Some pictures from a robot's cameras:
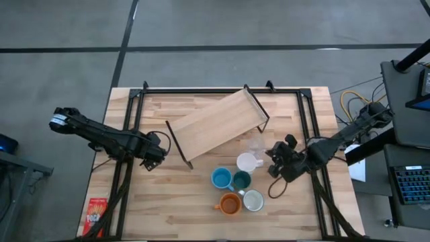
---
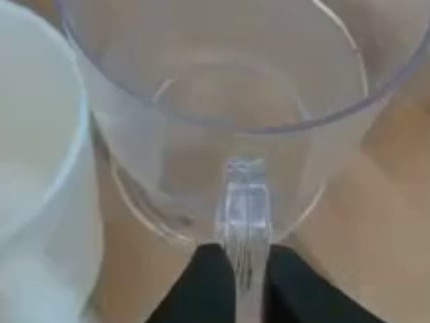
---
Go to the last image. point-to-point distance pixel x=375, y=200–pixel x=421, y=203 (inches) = 0.7
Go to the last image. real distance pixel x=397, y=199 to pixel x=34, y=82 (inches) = 5.6
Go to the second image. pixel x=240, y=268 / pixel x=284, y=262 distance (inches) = 0.3
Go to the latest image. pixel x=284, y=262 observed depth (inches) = 3.8
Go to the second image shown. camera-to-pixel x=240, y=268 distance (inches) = 3.8
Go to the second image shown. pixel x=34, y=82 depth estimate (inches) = 7.6
